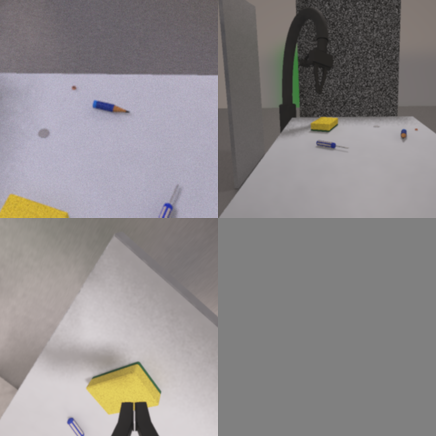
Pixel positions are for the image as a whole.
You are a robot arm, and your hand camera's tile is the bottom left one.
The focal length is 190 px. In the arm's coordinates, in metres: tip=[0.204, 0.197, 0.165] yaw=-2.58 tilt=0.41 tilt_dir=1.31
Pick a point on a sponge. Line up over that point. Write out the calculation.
Sponge: at (124, 388)
Where the gripper would land: (157, 337)
Gap right in the image ≈ -0.042 m
Gap up in the image ≈ -0.086 m
Image right, in the arm's axes = (cos(yaw), sin(yaw)) = (cos(-2.58), sin(-2.58)) = (-0.846, -0.533)
Image up, in the arm's axes = (-sin(yaw), cos(yaw)) = (0.533, -0.846)
Move = gap right × image right + gap up × image up = -0.042 × (-0.846, -0.533) + (-0.086) × (0.533, -0.846) = (-0.010, 0.095) m
New position = tip + move = (0.204, 0.197) + (-0.010, 0.095) = (0.194, 0.292) m
Length of the move = √((-0.010)² + 0.095²) = 0.096 m
Already lined up (within 0.02 m)? 0.096 ≥ 0.02, so no
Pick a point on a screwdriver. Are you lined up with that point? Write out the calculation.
Screwdriver: at (76, 429)
Where the gripper would land: (157, 337)
Gap right in the image ≈ -0.174 m
Gap up in the image ≈ -0.288 m
Image right, in the arm's axes = (cos(yaw), sin(yaw)) = (cos(-2.58), sin(-2.58)) = (-0.846, -0.533)
Image up, in the arm's axes = (-sin(yaw), cos(yaw)) = (0.533, -0.846)
Move = gap right × image right + gap up × image up = -0.174 × (-0.846, -0.533) + (-0.288) × (0.533, -0.846) = (-0.006, 0.336) m
New position = tip + move = (0.204, 0.197) + (-0.006, 0.336) = (0.198, 0.533) m
Length of the move = √((-0.006)² + 0.336²) = 0.336 m
Lined up (within 0.02 m)? 0.336 ≥ 0.02, so no
